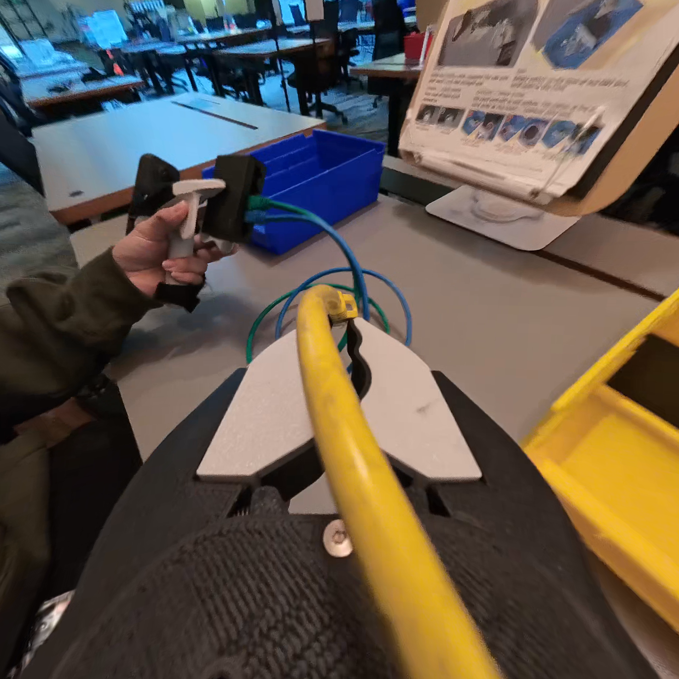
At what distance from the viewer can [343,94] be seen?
170.96 inches

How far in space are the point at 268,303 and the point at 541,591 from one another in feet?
1.367

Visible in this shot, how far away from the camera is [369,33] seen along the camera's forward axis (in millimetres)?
4001

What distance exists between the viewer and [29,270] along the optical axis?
6.674 ft

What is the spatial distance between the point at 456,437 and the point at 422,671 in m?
0.044

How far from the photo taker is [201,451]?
69mm

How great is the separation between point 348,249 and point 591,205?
31.2 cm

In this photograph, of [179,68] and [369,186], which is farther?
[179,68]

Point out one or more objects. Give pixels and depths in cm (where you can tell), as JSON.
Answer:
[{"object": "grey table", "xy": [477, 312], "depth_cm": 37.8}, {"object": "yellow cord", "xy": [341, 422]}, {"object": "green cord", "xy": [294, 209]}, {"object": "white stand", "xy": [514, 121], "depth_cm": 37.3}, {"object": "blue bin", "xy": [319, 180], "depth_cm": 46.7}, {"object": "blue cord", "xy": [344, 245]}]

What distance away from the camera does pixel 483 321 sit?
367 mm

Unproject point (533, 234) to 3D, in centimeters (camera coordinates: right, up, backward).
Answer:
(32.2, 17.4, -47.3)

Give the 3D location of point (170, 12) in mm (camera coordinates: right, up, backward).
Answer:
(-2570, 4987, -4345)

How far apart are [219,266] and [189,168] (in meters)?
0.415

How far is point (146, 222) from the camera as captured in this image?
30.5cm

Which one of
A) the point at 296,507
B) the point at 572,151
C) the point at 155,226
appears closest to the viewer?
the point at 296,507

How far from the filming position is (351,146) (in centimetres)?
58.8

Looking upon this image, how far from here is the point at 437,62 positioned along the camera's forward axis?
1.411 ft

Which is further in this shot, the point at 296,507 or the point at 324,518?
the point at 296,507
